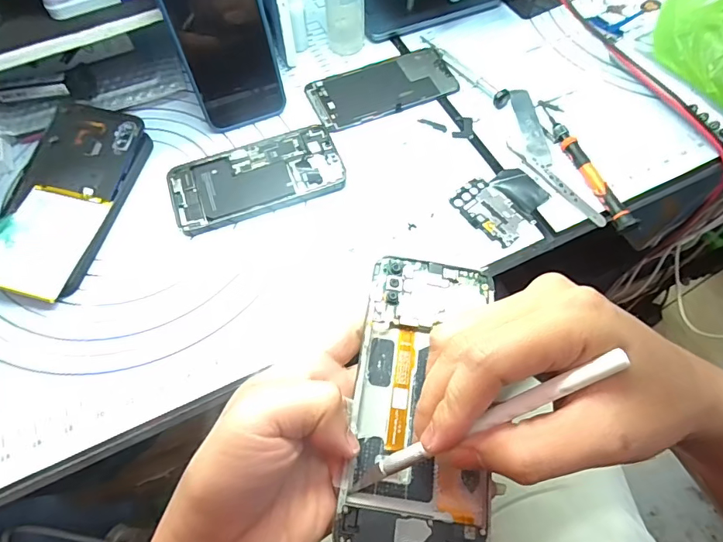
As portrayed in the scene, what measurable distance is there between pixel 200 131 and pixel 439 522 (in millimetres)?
368

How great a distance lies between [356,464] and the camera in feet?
0.721

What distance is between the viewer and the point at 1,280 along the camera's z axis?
0.326 metres

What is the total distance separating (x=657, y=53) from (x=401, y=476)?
0.469m

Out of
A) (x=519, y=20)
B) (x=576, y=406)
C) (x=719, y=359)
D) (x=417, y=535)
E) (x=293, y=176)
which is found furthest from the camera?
(x=719, y=359)

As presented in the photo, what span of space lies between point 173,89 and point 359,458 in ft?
1.199

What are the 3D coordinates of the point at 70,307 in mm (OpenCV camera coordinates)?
(-221, 27, 339)

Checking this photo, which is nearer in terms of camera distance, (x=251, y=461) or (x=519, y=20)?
(x=251, y=461)

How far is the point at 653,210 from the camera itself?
558 mm

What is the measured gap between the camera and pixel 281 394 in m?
0.204

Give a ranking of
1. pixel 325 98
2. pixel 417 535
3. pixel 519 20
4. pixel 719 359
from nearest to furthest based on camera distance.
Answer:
1. pixel 417 535
2. pixel 325 98
3. pixel 519 20
4. pixel 719 359

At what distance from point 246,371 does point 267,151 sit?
19.2 centimetres

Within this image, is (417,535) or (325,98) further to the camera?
(325,98)

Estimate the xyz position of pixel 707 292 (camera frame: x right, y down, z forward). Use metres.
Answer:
(0.817, 0.050, 1.055)

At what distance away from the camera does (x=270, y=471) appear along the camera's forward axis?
0.192 meters

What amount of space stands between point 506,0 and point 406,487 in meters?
0.498

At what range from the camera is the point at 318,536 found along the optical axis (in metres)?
0.209

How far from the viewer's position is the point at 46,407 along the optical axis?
30.1 cm

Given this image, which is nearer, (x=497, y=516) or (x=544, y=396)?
(x=544, y=396)

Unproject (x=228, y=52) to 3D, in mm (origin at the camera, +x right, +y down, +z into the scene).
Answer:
(-158, -261, 533)

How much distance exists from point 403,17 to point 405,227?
0.843 ft

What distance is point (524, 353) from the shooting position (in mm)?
173

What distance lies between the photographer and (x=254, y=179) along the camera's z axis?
37.9 centimetres
